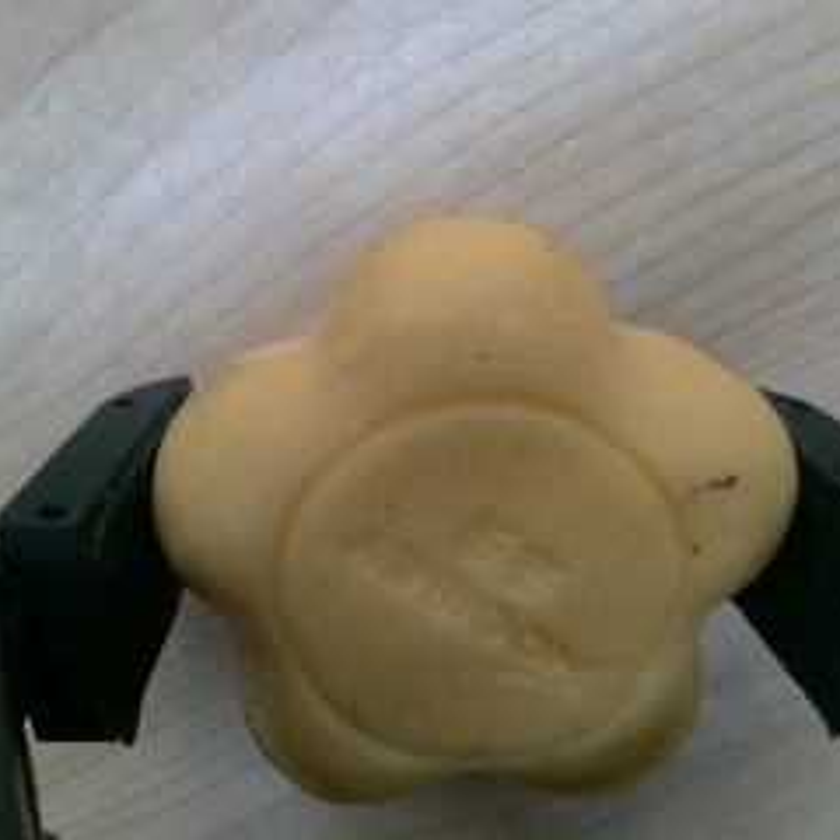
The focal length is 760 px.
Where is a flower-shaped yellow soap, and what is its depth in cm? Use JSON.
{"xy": [477, 481], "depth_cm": 5.8}
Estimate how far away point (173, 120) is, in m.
0.100
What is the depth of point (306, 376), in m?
0.060
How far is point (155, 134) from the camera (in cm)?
10.1
